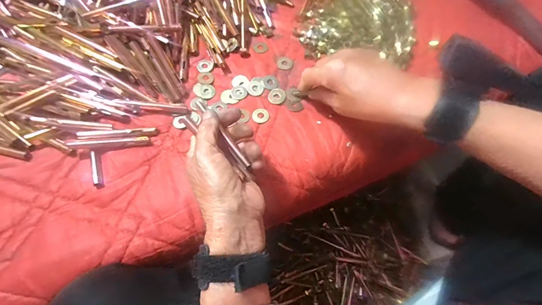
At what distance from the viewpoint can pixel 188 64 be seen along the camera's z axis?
444 millimetres

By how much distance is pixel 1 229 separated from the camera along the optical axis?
344 millimetres

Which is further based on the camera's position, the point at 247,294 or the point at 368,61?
the point at 368,61

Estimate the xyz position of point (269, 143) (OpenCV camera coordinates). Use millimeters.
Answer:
(-1, -12, 398)

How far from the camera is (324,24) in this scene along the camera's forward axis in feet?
1.518

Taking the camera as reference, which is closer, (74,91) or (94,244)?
(94,244)

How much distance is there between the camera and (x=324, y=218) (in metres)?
0.681

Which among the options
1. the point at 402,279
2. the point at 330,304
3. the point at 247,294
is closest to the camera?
the point at 247,294

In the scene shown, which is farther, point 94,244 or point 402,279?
point 402,279

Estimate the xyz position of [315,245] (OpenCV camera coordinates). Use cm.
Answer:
(9.2, 19.0, 65.4)

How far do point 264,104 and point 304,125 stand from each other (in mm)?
60

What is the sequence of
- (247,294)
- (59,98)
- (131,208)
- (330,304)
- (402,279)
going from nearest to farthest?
1. (247,294)
2. (131,208)
3. (59,98)
4. (330,304)
5. (402,279)

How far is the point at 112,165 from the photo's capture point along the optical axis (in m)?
0.382

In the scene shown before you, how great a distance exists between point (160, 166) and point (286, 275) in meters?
0.375

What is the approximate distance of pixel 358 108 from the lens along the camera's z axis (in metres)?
0.336

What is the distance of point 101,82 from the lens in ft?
1.345

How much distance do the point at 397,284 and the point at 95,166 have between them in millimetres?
641

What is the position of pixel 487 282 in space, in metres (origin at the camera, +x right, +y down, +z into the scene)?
(0.296, 0.178, 0.436)

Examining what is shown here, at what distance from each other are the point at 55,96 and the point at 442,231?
0.760 meters

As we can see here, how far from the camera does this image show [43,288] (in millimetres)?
311

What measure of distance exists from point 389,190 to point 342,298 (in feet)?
1.011

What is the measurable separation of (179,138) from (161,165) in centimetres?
4.1

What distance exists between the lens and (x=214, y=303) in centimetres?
25.6
